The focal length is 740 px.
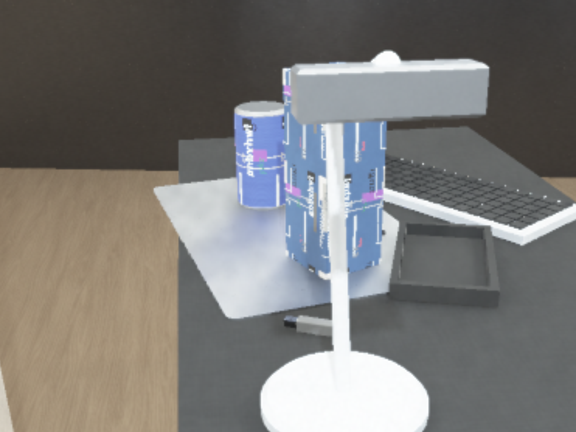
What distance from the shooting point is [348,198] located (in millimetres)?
718

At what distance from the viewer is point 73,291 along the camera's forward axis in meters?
2.654

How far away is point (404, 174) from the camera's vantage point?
1006 mm

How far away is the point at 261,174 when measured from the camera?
90.2cm

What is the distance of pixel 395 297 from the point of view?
69.3 centimetres

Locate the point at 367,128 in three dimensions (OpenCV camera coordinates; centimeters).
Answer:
(7.4, -8.2, 70.5)

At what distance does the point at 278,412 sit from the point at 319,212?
0.846 feet

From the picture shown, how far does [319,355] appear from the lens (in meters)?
0.574

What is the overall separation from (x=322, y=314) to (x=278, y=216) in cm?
24.8

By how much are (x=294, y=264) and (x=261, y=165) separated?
0.174 m

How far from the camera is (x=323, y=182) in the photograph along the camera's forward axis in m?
0.702

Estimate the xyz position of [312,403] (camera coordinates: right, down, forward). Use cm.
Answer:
(1.7, 13.1, 51.4)

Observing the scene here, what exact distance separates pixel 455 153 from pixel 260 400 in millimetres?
709

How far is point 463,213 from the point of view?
871mm

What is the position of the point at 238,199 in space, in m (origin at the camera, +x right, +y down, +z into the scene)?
(-0.062, -0.020, 0.940)

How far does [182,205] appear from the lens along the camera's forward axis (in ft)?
3.091
